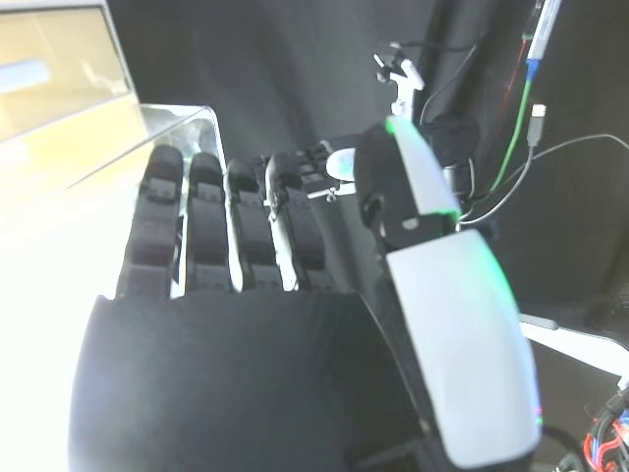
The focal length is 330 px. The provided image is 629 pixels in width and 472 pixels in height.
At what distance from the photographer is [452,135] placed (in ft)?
1.42

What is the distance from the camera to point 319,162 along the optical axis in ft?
1.20

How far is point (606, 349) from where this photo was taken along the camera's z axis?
446 mm

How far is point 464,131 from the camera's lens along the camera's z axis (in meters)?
0.44

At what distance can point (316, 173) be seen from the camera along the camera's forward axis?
36.2 centimetres

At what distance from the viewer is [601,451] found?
32.8 cm

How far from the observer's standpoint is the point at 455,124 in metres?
0.44
